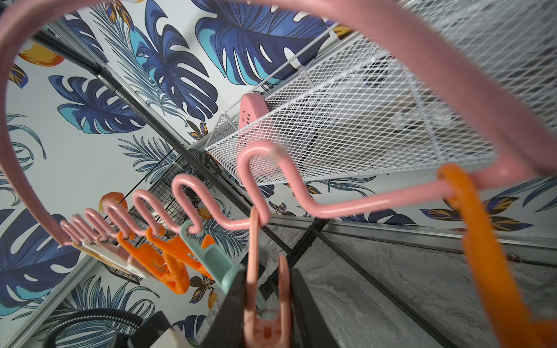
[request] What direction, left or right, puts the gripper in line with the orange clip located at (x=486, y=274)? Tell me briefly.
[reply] Right.
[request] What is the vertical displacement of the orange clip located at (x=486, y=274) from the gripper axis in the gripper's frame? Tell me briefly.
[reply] It's 36 millimeters up.
